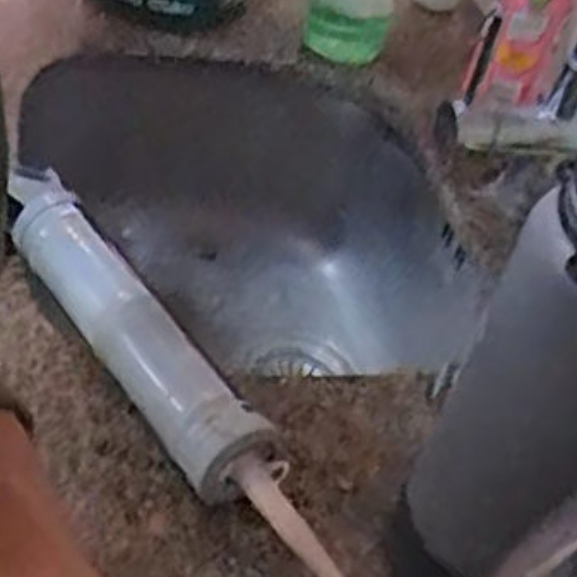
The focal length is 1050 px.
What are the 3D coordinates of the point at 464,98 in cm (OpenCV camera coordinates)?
(13.3, -14.4, 79.3)

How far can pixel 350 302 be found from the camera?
1.046 meters

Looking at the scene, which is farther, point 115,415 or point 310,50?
point 310,50

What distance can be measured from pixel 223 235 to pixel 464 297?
0.928 ft

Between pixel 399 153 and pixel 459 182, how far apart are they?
0.085 metres

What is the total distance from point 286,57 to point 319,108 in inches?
2.59

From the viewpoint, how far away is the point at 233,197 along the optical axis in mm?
1073

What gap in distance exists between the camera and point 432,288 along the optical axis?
946 mm

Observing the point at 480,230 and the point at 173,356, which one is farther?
the point at 480,230

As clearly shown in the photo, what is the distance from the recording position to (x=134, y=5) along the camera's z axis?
941mm

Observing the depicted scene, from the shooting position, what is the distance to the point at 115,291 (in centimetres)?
63.3

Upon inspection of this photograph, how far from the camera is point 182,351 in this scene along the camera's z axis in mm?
599

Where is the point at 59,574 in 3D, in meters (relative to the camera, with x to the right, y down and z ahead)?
(-0.067, 0.083, 0.307)

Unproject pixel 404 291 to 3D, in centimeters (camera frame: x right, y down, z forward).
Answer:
(10.8, 0.3, 98.4)

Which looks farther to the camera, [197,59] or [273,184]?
[273,184]

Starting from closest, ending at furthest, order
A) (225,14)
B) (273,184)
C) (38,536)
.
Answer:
(38,536), (225,14), (273,184)

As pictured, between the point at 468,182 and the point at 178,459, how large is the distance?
0.404 metres

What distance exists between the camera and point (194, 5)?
928 mm

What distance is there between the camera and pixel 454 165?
0.877m

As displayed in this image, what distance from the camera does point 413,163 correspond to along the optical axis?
0.928 m

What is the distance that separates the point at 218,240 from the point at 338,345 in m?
0.163

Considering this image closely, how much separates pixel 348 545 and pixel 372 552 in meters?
0.015

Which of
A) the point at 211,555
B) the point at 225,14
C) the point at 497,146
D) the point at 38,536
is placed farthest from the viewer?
the point at 225,14
